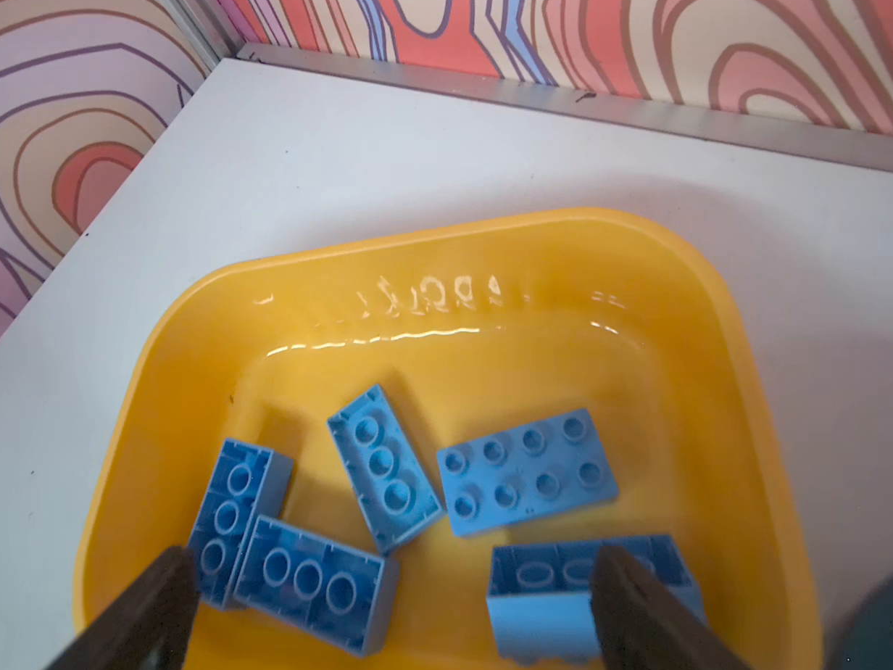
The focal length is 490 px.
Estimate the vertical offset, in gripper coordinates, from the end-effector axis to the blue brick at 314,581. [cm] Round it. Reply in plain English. It's 10 centimeters down.
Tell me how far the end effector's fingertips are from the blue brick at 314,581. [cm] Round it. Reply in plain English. Approximately 13 centimeters.
